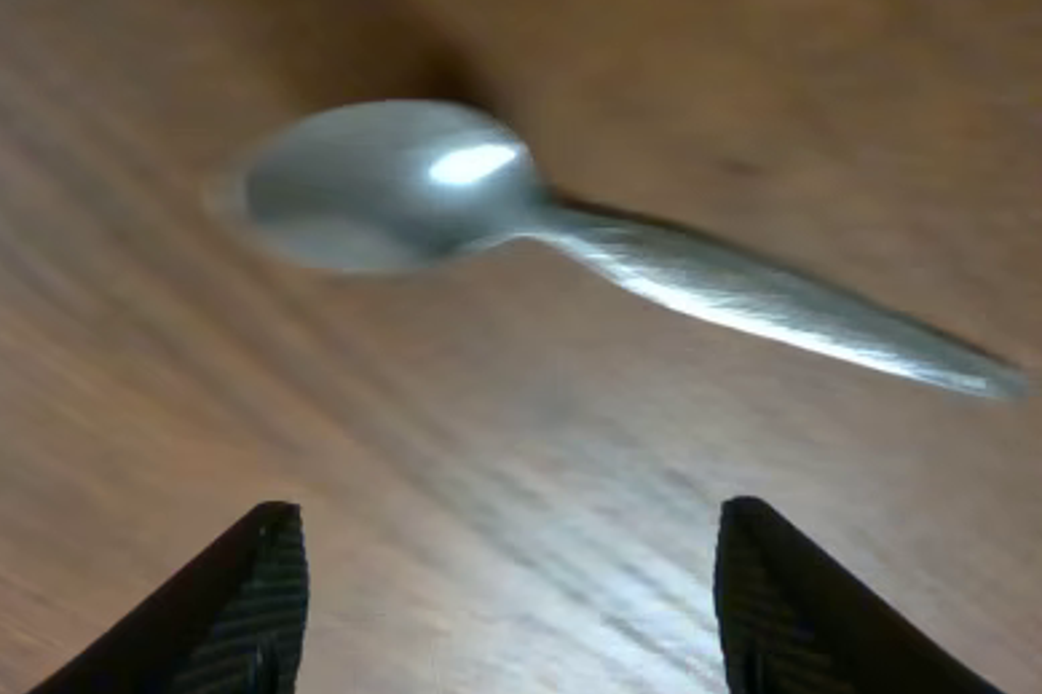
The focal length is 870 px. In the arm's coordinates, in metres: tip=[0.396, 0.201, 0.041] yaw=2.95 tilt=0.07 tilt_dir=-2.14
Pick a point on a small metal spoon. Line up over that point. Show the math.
Small metal spoon: pixel (392, 186)
Going straight down, the gripper lands at: (504, 326)
Offset right in the picture ≈ -0.017 m
Offset up in the picture ≈ 0.025 m
Picture right, in the arm's axes = (cos(yaw), sin(yaw)) = (cos(2.95), sin(2.95)) = (-0.982, 0.190)
Picture up, in the arm's axes = (-sin(yaw), cos(yaw)) = (-0.190, -0.982)
Move = offset right * picture right + offset up * picture up = -0.017 * (-0.982, 0.190) + 0.025 * (-0.190, -0.982) = (0.012, -0.028) m
New position = tip + move = (0.396, 0.201) + (0.012, -0.028) = (0.408, 0.173) m
Distance to move = sqrt(0.012^2 + (-0.028)^2) = 0.030 m
Already lined up (within 0.02 m)? 0.030 >= 0.02, so no
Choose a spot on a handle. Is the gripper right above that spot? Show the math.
Handle: pixel (665, 263)
Going straight down, the gripper lands at: (504, 326)
Offset right in the picture ≈ 0.025 m
Offset up in the picture ≈ 0.011 m
Picture right, in the arm's axes = (cos(yaw), sin(yaw)) = (cos(2.95), sin(2.95)) = (-0.982, 0.190)
Picture up, in the arm's axes = (-sin(yaw), cos(yaw)) = (-0.190, -0.982)
Move = offset right * picture right + offset up * picture up = 0.025 * (-0.982, 0.190) + 0.011 * (-0.190, -0.982) = (-0.027, -0.006) m
New position = tip + move = (0.396, 0.201) + (-0.027, -0.006) = (0.369, 0.195) m
Distance to move = sqrt((-0.027)^2 + (-0.006)^2) = 0.028 m
Lined up (within 0.02 m)? 0.028 >= 0.02, so no
